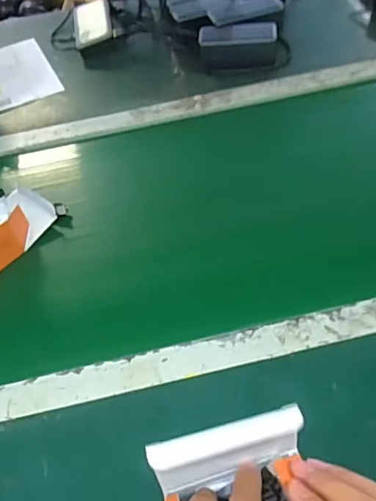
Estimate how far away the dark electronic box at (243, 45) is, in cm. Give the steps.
Opposite edges: (199, 48), (278, 43)
True span ≈ 13.9 cm
Span in pixels = √((278 - 199)² + (48 - 43)²) = 79 px
Focal length ≈ 490 px
Depth = focal length × true span / span in pixels = 490 × 13.9 / 79 = 86.2 cm
